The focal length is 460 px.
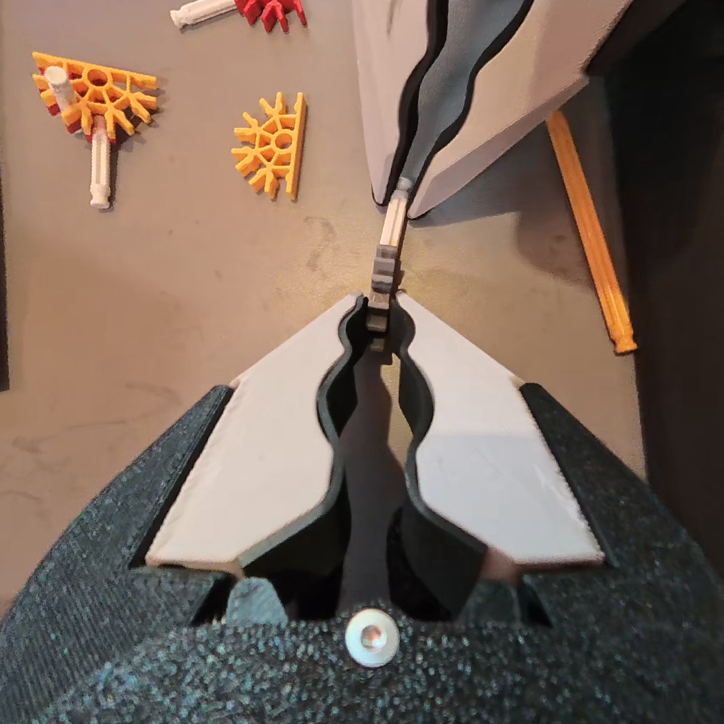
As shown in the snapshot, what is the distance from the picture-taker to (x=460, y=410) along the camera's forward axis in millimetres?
88

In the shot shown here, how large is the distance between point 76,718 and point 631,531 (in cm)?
7.0

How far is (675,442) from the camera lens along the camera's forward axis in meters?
0.13

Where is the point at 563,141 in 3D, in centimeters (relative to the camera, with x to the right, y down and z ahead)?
(6.7, -7.3, 14.4)

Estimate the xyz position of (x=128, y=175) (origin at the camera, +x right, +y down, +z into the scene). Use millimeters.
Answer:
(-86, -71, 173)

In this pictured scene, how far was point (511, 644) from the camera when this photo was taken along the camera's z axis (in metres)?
0.05

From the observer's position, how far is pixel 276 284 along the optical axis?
0.16 meters

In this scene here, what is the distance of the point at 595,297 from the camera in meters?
0.14

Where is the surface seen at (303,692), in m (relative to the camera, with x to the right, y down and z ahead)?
(-0.006, 0.034, 0.049)

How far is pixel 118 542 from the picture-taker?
6.8 centimetres

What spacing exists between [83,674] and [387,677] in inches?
1.36

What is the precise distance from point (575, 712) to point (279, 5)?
8.25 inches

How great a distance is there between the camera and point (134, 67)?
17.8cm

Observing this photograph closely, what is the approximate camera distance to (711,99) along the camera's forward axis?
12.7 centimetres

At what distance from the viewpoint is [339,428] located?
10.5 cm
